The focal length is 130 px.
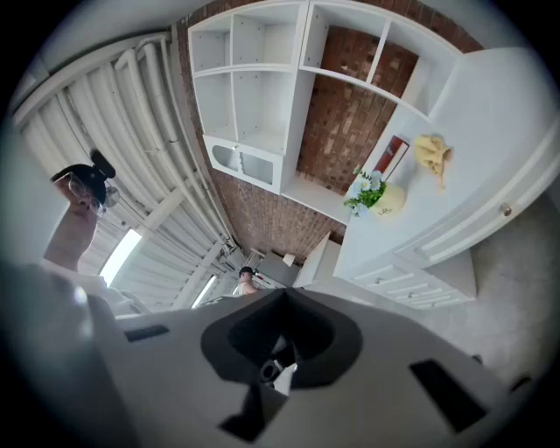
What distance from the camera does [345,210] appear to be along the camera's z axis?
90.0 cm

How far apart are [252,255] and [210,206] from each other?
1846mm

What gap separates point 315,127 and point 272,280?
100.67 inches

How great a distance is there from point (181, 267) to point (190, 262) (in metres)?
0.248

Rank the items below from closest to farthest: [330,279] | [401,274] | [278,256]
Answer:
[401,274] < [330,279] < [278,256]

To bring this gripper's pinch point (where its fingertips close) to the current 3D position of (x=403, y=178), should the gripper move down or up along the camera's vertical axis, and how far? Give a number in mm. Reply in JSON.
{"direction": "up", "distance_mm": 218}

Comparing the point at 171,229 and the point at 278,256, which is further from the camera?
the point at 278,256

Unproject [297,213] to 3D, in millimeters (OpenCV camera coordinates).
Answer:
(158, -113, 1512)

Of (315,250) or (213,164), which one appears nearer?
(213,164)

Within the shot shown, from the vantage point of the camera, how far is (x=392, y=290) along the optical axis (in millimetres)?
497

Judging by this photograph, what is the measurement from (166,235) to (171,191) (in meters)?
0.767

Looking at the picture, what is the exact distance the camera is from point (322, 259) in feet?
4.242

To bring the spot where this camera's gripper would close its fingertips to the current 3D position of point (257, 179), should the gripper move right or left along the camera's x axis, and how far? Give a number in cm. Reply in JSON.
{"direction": "left", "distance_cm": 17.9}

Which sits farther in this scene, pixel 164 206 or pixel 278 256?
pixel 278 256

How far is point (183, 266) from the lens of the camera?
2.414 meters

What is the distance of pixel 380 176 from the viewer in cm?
33.7

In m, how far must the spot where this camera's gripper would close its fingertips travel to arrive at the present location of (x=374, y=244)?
0.456

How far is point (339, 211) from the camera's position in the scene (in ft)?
2.916

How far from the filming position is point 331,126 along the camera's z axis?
0.690 m

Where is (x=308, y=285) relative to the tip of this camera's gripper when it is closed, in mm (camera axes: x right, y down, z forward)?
(261, 607, 1196)

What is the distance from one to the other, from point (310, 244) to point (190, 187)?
6.519 ft

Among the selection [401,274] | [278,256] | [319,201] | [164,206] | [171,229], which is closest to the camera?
[401,274]

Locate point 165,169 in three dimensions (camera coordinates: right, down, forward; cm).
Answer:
(-156.6, -71.0, 133.5)

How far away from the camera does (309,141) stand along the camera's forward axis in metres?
0.832

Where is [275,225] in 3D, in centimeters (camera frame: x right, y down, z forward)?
(-13.5, 3.6, 198.2)

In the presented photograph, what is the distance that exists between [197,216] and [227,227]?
2.443 ft

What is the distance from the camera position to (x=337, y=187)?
101.9 cm
